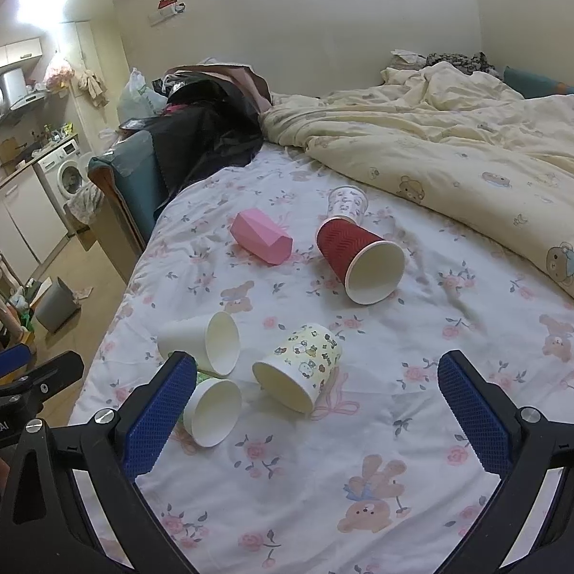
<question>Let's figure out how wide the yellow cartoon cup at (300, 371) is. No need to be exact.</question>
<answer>6 centimeters.</answer>
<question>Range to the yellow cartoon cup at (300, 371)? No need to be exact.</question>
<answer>25 centimeters.</answer>
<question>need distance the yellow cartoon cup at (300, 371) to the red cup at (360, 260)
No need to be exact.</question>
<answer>15 centimeters.</answer>
